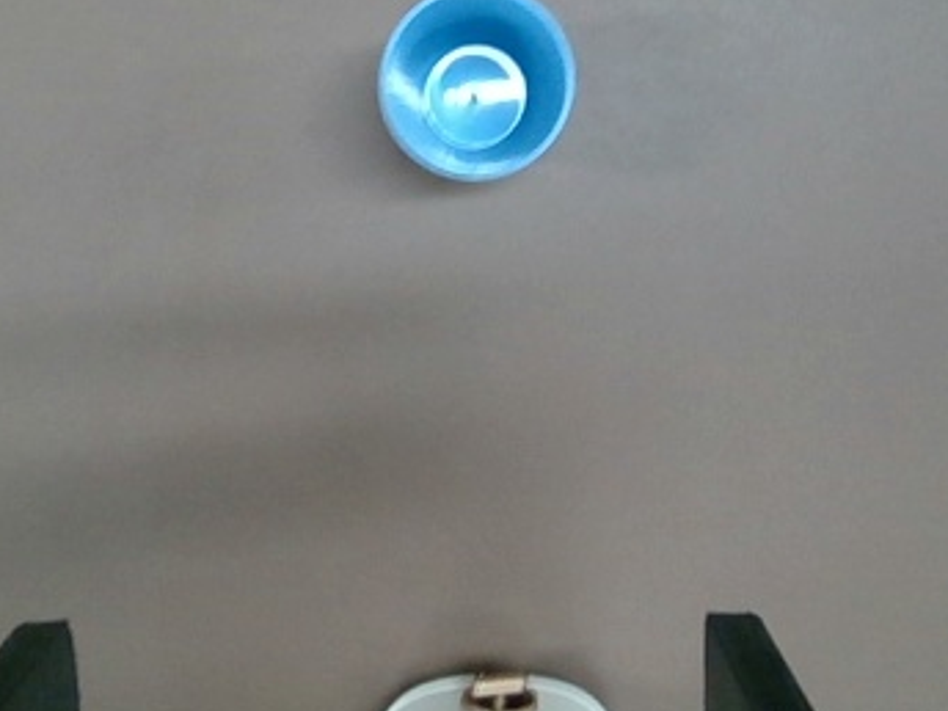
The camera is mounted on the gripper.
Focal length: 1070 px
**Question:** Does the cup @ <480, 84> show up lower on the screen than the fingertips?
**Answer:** No.

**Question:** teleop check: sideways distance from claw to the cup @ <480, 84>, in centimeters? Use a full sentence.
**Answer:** Taken left-right from the claw, the cup @ <480, 84> is located 2.4 cm right.

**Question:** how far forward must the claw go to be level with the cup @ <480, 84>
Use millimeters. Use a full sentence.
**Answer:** The fingertips would draw even with the cup @ <480, 84> after a forward move of 400 mm.

